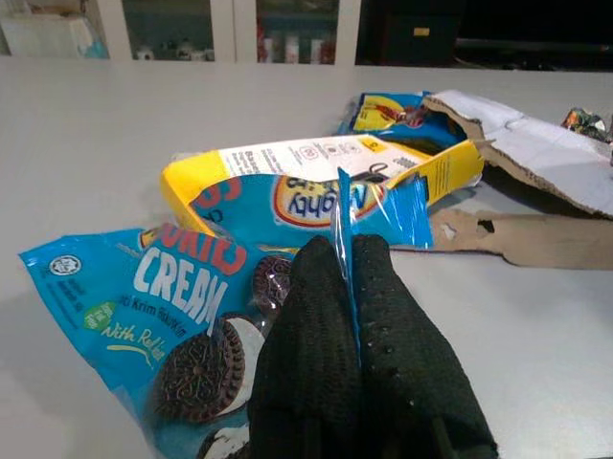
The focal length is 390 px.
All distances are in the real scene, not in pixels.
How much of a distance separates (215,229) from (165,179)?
5.8 centimetres

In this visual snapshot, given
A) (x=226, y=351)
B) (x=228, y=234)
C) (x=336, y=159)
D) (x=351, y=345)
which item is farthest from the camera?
(x=336, y=159)

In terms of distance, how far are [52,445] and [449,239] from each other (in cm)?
21.3

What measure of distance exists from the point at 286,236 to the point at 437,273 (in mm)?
87

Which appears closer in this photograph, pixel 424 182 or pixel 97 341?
pixel 97 341

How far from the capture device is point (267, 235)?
0.664ft

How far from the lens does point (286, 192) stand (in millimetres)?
202

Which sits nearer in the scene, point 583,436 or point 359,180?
point 583,436

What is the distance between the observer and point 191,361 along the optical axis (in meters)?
0.13

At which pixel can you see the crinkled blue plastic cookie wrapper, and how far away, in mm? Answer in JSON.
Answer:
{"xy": [164, 316], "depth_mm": 146}

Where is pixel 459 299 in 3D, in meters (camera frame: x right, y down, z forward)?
(0.078, 0.036, 0.202)

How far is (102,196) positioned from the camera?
0.880ft

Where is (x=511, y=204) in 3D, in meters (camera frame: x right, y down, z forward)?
(0.139, -0.018, 0.265)

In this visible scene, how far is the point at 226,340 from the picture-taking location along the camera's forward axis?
0.437 ft

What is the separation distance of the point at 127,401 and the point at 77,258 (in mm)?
64

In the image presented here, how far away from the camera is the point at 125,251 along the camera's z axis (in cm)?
16.2

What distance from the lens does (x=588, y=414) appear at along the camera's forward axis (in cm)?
15.4

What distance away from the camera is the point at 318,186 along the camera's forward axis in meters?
0.20
